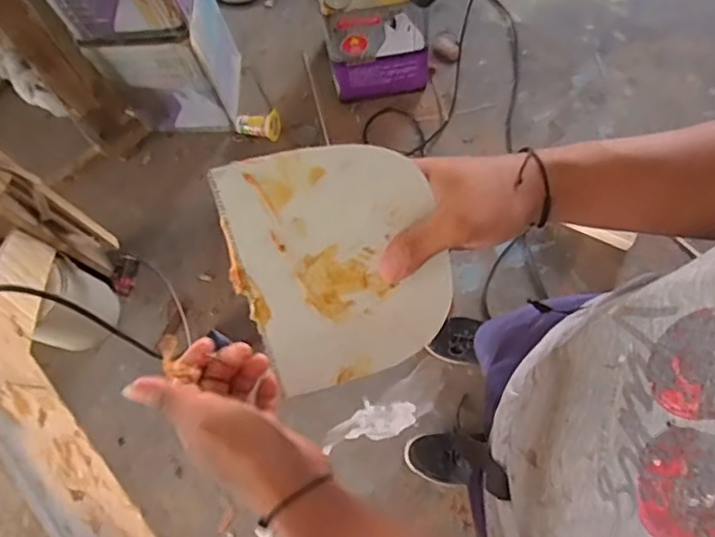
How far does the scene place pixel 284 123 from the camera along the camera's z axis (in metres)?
1.56

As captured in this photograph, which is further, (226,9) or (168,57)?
(226,9)

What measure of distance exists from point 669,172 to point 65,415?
0.70 metres

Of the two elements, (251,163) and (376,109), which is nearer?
(251,163)

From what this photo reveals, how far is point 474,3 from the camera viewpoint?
1.65 m

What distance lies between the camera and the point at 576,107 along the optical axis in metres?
1.56

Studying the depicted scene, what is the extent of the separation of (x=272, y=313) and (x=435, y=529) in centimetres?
104.2

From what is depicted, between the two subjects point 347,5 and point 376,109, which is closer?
point 347,5

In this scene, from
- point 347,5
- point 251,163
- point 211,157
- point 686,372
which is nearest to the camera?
point 686,372

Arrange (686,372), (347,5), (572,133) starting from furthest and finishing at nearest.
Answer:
(572,133) > (347,5) > (686,372)

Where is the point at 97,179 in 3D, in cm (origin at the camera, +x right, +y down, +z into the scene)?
(-63.7, -21.9, 153.4)

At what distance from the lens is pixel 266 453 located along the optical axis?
36.5cm

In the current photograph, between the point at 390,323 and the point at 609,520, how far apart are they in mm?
162

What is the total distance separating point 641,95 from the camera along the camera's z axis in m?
1.54

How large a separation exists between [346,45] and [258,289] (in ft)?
3.72

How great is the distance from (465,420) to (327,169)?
3.561 feet

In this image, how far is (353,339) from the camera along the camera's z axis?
0.38m

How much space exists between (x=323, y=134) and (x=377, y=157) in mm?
1307

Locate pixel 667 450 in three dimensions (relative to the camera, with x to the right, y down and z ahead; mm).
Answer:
(145, 85, 273)

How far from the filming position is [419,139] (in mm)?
1582

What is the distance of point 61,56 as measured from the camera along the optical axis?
1.27 m

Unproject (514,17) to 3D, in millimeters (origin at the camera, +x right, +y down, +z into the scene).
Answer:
(431, -687, 1633)

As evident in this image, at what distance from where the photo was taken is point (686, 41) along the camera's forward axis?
1.57 m
